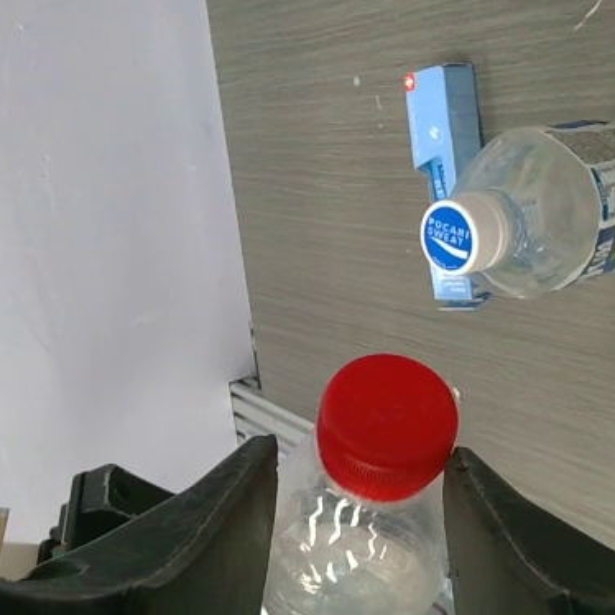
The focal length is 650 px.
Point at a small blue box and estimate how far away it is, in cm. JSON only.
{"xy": [441, 92], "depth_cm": 42.6}
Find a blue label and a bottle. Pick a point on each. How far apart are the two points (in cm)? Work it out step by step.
Blue label: pixel (444, 232), depth ~ 24.5 cm
Bottle: pixel (554, 208), depth ~ 24.6 cm
Difference across the image ~ 4.4 cm
Depth difference = 24.6 - 24.5 = 0.1 cm
Straight-line distance = sqrt(difference across the image**2 + depth difference**2) = sqrt(4.4**2 + 0.1**2) = 4.4 cm
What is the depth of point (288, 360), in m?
0.74
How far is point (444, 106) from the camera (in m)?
0.43
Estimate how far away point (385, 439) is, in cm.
14.0
